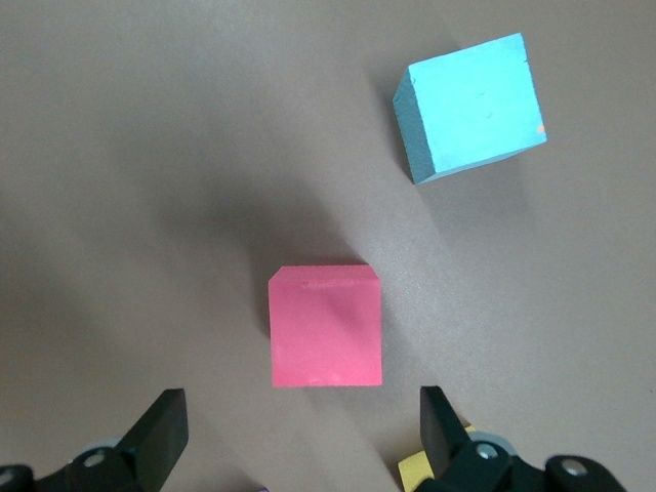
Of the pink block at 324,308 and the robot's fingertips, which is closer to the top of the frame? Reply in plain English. The pink block at 324,308 is nearer the top of the frame than the robot's fingertips.
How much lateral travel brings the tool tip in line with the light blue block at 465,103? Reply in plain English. Estimate: 82 millimeters to the right.
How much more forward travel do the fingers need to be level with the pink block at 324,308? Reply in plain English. 48 millimeters in the pointing direction.
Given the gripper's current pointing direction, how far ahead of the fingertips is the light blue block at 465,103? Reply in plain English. It's 56 millimeters.
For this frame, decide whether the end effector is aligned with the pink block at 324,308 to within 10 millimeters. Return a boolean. false
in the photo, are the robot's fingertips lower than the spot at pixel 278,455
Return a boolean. False.
